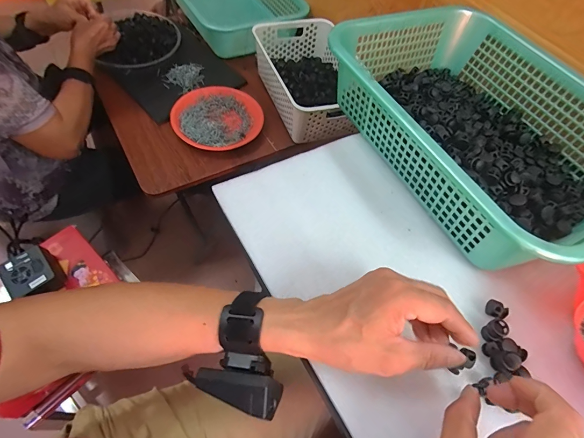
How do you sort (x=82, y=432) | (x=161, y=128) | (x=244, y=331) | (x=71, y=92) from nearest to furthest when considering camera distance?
(x=244, y=331), (x=82, y=432), (x=71, y=92), (x=161, y=128)

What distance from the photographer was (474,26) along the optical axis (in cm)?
52.6

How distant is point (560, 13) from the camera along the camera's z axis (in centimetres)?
46.1

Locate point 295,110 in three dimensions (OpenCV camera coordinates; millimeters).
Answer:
(7, -222, 692)

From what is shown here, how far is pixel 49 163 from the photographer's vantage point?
71.1 cm

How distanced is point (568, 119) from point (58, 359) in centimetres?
65.4

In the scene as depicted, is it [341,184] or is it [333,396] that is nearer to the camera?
[333,396]

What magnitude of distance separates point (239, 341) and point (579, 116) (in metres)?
0.525

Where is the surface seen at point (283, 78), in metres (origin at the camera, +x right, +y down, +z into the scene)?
(-0.020, -0.312, 0.750)

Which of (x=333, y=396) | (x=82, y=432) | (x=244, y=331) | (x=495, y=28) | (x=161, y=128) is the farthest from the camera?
(x=161, y=128)

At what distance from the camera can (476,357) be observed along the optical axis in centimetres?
32.6

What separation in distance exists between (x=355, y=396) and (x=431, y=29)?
0.533 metres

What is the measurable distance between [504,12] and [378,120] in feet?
1.033

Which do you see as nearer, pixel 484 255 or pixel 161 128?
pixel 484 255

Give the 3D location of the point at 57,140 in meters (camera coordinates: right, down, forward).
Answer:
(-0.432, -0.144, 0.622)

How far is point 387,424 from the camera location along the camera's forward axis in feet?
0.963

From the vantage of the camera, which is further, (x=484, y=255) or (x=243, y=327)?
(x=484, y=255)

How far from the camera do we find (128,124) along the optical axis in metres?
0.749

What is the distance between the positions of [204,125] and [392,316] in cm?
61.9

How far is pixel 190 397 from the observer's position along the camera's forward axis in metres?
0.438

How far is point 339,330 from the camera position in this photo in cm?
26.0

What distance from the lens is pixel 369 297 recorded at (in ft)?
0.854

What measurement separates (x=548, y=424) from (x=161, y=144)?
2.340 feet
